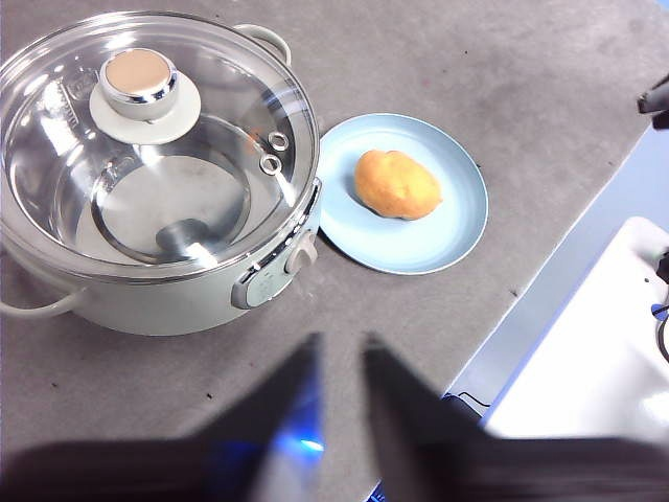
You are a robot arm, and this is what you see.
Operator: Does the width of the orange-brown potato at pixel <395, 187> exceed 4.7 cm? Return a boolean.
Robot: True
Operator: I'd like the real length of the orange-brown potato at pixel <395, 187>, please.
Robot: Maybe 9.0 cm.
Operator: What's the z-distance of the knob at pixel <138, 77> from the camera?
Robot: The camera is 29.9 cm from the knob at pixel <138, 77>.
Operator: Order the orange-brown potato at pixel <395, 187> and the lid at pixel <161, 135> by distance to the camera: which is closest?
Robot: Looks like the lid.
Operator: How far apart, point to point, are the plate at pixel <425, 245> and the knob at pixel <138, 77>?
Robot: I'd say 30.9 cm.
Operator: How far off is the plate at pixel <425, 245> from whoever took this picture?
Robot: The depth is 49.6 cm.
